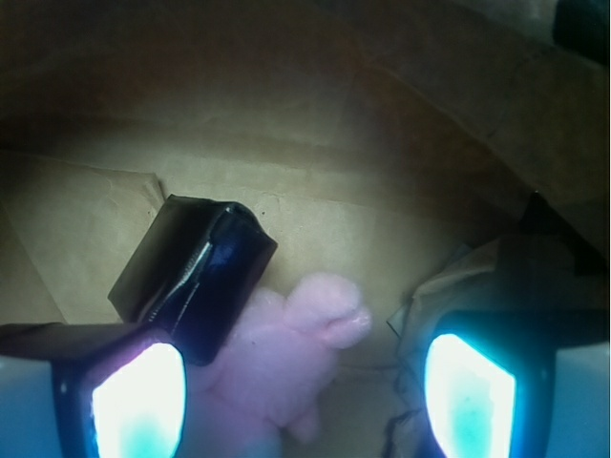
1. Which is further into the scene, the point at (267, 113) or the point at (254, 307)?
The point at (267, 113).
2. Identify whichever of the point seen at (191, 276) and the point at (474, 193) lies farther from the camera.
The point at (474, 193).
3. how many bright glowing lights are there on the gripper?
two of them
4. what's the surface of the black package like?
smooth and shiny
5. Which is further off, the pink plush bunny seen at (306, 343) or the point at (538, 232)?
The point at (538, 232).
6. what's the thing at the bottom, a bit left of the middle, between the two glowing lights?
it's a pink fuzzy stuffed toy.
